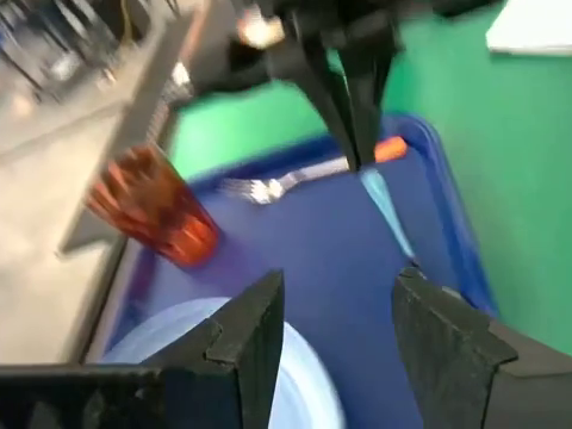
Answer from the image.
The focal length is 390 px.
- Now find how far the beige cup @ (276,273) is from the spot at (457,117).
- I can't spot any beige cup.
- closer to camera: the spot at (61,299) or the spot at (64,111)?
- the spot at (61,299)
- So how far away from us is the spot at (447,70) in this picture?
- 1.4 ft
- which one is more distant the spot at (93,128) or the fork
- the spot at (93,128)
